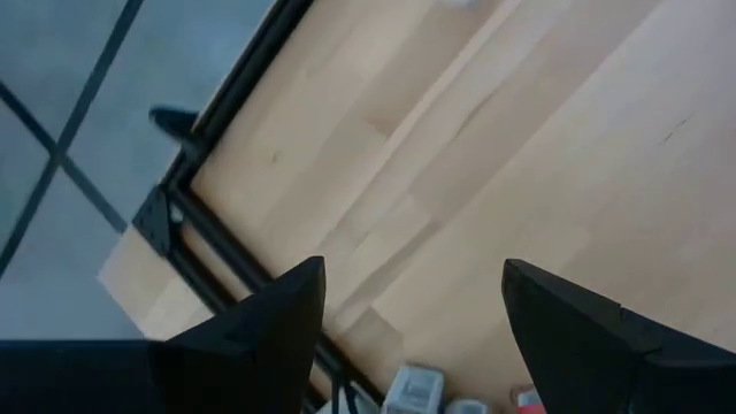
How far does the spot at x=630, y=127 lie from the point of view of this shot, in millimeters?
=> 290 millimeters
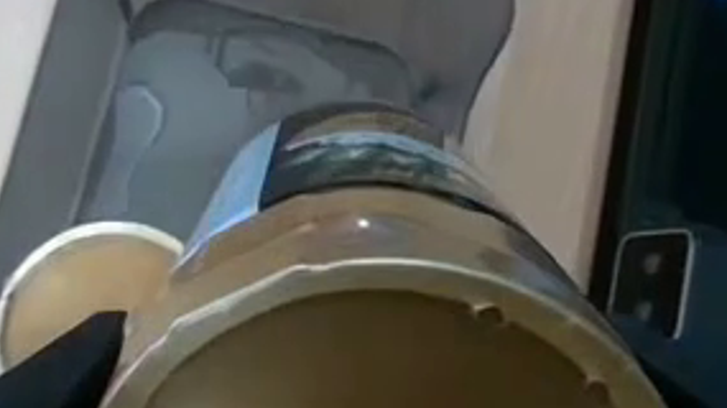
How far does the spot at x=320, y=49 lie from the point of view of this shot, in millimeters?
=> 336 millimeters
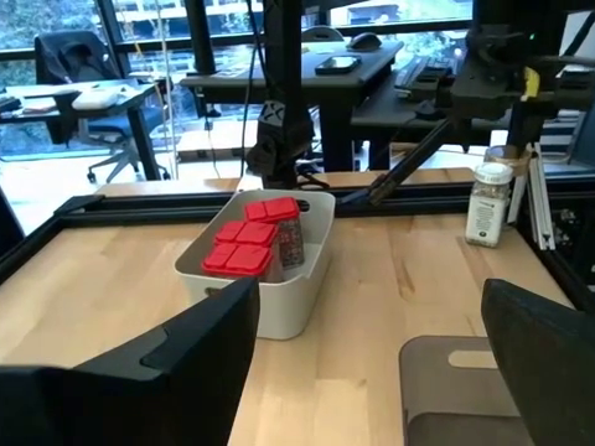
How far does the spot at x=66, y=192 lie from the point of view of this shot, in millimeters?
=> 2940 millimeters
